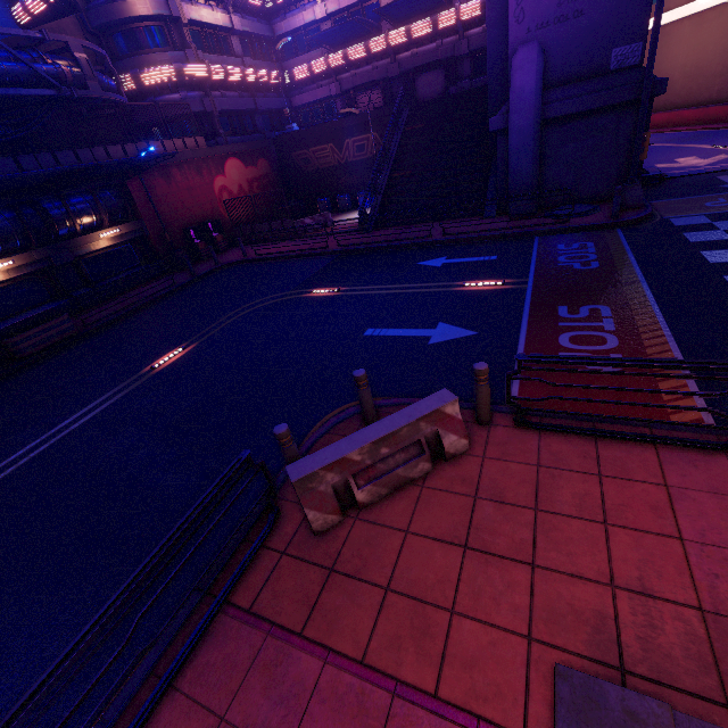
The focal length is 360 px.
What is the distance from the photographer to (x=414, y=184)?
67.5 feet

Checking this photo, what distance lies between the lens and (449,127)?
22.0 meters

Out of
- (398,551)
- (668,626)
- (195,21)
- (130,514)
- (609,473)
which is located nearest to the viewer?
(668,626)

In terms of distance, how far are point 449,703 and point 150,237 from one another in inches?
952

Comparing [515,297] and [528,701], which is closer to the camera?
[528,701]

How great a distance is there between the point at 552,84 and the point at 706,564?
17.8 m

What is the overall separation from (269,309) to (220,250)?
1367cm

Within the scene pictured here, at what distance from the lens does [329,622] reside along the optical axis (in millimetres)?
3773

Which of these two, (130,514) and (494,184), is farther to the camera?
(494,184)

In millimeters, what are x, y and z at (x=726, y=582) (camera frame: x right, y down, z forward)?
(3363, 2033, 3379)

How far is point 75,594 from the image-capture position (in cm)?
488

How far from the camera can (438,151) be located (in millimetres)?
21328

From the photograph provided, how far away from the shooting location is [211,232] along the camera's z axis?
76.5 ft

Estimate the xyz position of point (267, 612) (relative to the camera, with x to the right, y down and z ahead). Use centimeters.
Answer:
(-105, 272, 398)

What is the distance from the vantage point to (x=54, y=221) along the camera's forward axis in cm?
1681

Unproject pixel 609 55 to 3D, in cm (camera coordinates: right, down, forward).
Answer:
(918, -1157, 1363)

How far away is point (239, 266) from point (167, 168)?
7.76 m

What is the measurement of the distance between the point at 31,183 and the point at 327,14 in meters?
24.5

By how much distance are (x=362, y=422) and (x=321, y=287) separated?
8772mm

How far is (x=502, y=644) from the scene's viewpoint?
3.33 meters

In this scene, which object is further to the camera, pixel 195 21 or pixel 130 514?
pixel 195 21

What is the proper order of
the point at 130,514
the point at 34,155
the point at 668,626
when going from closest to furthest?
the point at 668,626
the point at 130,514
the point at 34,155

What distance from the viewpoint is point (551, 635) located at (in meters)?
3.31
